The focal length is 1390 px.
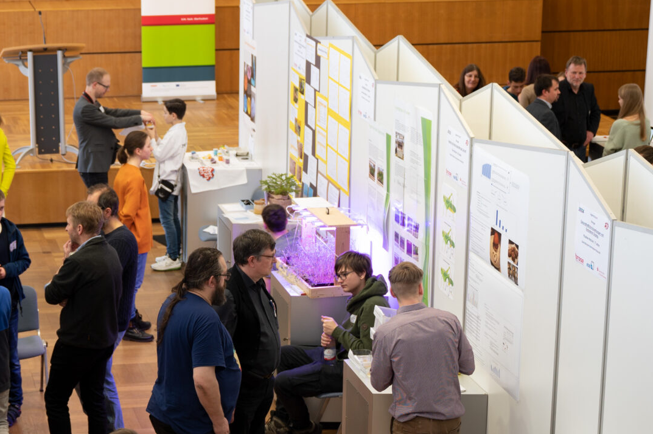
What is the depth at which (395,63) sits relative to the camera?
9.62 meters

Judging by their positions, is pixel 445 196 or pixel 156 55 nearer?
pixel 445 196

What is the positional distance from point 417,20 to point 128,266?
9.25 meters

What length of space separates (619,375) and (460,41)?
11250 millimetres

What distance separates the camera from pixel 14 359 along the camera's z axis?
24.3 feet

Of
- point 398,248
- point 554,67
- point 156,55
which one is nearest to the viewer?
point 398,248

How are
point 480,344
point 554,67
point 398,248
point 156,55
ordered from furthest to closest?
point 554,67
point 156,55
point 398,248
point 480,344

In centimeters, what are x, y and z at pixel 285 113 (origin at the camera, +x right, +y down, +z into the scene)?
(-35, -85, 1161)

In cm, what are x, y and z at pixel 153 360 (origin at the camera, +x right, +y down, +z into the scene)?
(-115, 95, 911)

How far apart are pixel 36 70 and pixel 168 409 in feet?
22.9

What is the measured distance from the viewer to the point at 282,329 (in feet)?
27.6

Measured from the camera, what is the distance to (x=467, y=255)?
7.29 meters

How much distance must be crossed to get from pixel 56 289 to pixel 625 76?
12.2 meters

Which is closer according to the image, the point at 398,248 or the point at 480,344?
the point at 480,344

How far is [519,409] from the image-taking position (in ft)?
21.6

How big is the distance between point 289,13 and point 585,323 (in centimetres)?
613

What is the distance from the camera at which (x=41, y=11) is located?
15068mm

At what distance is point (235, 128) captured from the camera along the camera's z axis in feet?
45.9

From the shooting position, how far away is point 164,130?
13.9m

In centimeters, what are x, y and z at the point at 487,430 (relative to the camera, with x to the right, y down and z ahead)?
(79, 105, 688)

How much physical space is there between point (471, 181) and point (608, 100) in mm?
10707

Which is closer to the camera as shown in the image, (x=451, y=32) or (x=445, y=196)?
(x=445, y=196)

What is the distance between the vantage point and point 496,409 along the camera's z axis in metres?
6.80
